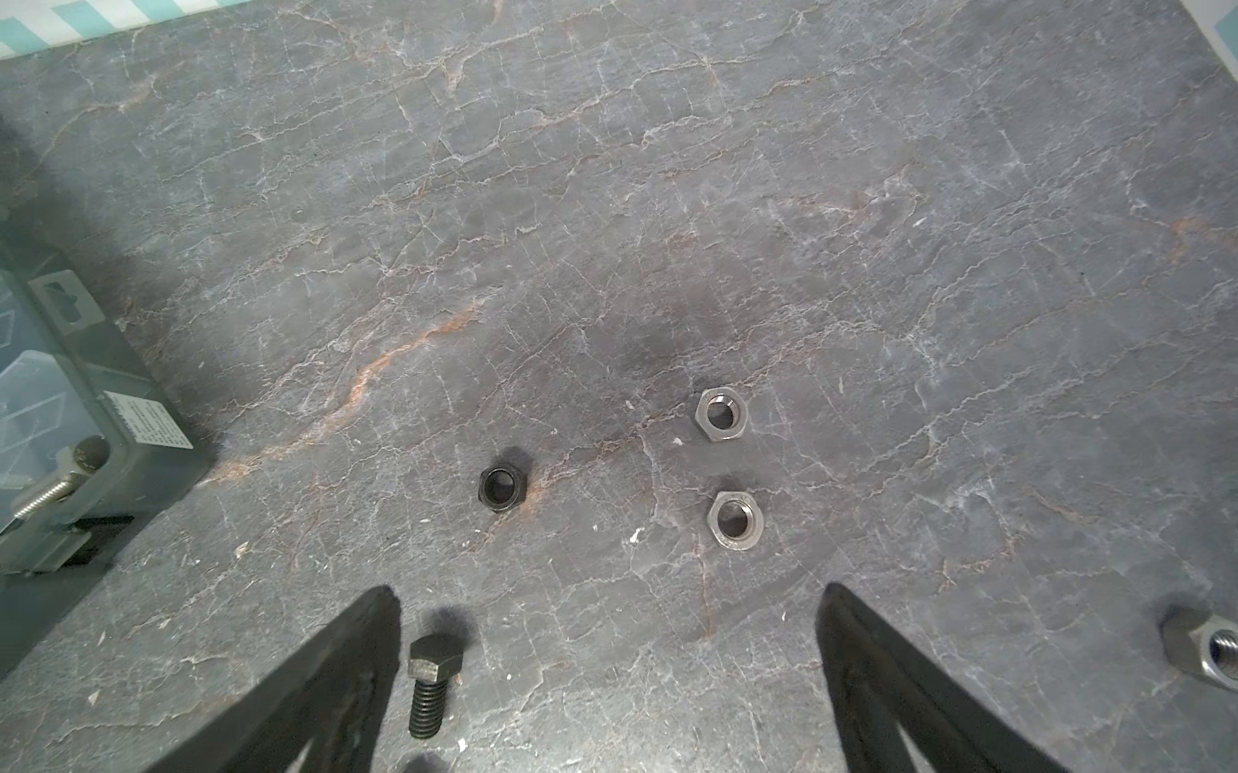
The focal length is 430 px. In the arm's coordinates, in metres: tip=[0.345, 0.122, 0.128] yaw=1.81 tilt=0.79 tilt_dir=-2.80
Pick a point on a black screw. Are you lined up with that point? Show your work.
Black screw: at (436, 653)
Where the gripper would land, going straight down: (630, 564)
Offset right in the picture ≈ -0.083 m
Offset up in the picture ≈ -0.031 m
Picture right, in the arm's axes = (cos(yaw), sin(yaw)) = (cos(1.81), sin(1.81)) = (-0.237, 0.972)
Picture up, in the arm's axes = (-sin(yaw), cos(yaw)) = (-0.972, -0.237)
Move = offset right · picture right + offset up · picture up = -0.083 · (-0.237, 0.972) + (-0.031) · (-0.972, -0.237) = (0.050, -0.073) m
New position = tip + move = (0.345, 0.122) + (0.050, -0.073) = (0.395, 0.049) m
Distance to move = √(0.050² + (-0.073)²) = 0.088 m
Lined up (within 0.02 m)? 0.088 ≥ 0.02, so no
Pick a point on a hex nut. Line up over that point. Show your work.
Hex nut: at (719, 398)
Where the gripper would land, going straight down: (630, 564)
Offset right in the picture ≈ 0.046 m
Offset up in the picture ≈ 0.072 m
Picture right, in the arm's axes = (cos(yaw), sin(yaw)) = (cos(1.81), sin(1.81)) = (-0.237, 0.972)
Picture up, in the arm's axes = (-sin(yaw), cos(yaw)) = (-0.972, -0.237)
Move = offset right · picture right + offset up · picture up = 0.046 · (-0.237, 0.972) + 0.072 · (-0.972, -0.237) = (-0.081, 0.028) m
New position = tip + move = (0.345, 0.122) + (-0.081, 0.028) = (0.264, 0.150) m
Distance to move = √((-0.081)² + 0.028²) = 0.086 m
Already lined up (within 0.02 m)? 0.086 ≥ 0.02, so no
